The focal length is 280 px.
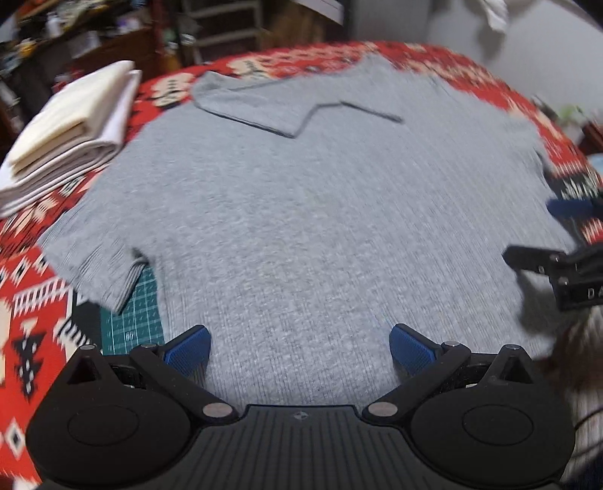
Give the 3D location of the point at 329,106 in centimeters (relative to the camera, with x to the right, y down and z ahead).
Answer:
(3.0, -16.7, 26.6)

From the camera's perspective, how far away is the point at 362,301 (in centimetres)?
16.3

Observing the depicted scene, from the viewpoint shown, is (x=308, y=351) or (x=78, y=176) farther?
(x=78, y=176)

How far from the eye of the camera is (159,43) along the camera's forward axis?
3.326ft

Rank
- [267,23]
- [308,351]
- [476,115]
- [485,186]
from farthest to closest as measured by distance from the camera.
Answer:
1. [267,23]
2. [476,115]
3. [485,186]
4. [308,351]

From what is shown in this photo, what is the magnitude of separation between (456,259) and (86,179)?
0.37 meters

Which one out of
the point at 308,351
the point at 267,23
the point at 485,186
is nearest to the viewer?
the point at 308,351

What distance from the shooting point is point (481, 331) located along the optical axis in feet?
0.49

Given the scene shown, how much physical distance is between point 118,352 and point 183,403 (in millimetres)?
124

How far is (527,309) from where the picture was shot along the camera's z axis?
15.4 centimetres

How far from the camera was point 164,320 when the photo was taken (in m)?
0.16

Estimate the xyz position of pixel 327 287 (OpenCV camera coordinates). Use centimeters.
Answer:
(1.5, 1.5, 16.8)

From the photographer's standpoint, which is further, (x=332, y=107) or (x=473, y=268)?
(x=332, y=107)

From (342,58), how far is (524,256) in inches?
16.28

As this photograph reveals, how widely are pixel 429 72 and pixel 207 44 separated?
1.64 metres

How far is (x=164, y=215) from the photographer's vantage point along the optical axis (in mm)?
197

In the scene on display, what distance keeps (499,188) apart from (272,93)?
263 millimetres

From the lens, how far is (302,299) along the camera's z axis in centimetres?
16.5

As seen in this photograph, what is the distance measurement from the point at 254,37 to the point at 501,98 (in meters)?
1.68

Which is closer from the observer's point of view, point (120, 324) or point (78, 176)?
point (120, 324)

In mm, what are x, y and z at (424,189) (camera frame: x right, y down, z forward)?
(100, -60, 209)

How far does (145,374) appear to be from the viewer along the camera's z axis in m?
0.07

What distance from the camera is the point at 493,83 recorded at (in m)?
0.37
